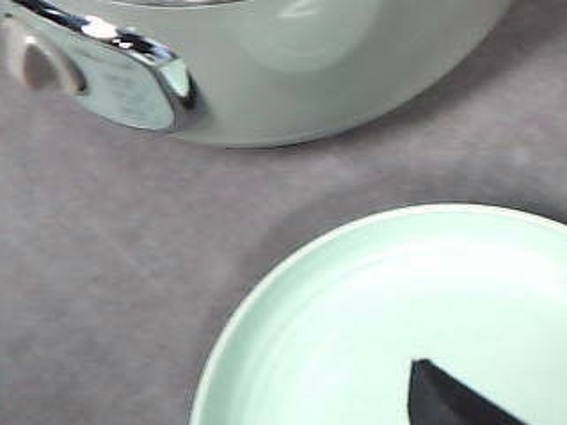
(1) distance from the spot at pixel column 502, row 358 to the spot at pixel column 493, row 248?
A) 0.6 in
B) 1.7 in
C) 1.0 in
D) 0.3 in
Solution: B) 1.7 in
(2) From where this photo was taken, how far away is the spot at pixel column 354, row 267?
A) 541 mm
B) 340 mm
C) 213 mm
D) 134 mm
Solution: B) 340 mm
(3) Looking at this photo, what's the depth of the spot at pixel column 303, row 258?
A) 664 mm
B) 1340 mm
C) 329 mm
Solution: C) 329 mm
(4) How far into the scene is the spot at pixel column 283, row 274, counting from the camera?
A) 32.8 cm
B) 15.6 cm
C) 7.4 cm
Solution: A) 32.8 cm
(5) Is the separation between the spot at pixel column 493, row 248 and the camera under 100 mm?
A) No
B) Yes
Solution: A) No
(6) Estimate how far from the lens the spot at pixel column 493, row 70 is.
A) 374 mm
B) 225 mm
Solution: A) 374 mm
